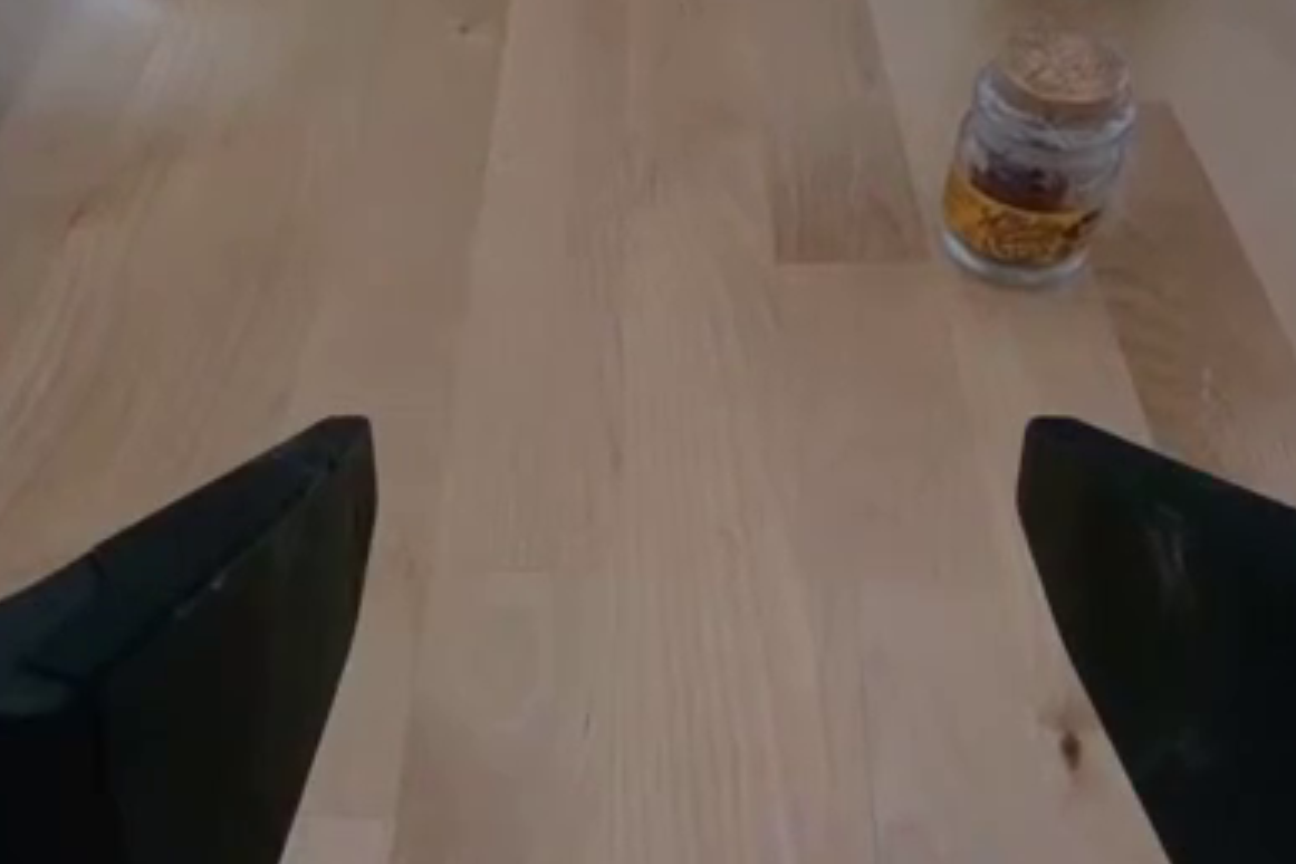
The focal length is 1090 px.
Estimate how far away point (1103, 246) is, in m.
0.299
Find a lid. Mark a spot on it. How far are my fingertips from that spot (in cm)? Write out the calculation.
Where the fingertips would meet: pixel (705, 473), depth: about 11.0 cm
Lid: pixel (1059, 72), depth: about 26.1 cm
Ahead = object depth - fingertip depth = 26.1 - 11.0 = 15.1 cm
Right of the fingertips: about 10.0 cm
Down from the fingertips: about -7.0 cm
Straight-line distance = sqrt(ahead^2 + right^2 + down^2) = sqrt(15.1^2 + 10.0^2 + (-7.0)^2) = 19.4 cm
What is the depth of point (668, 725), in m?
0.219
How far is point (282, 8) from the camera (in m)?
0.400
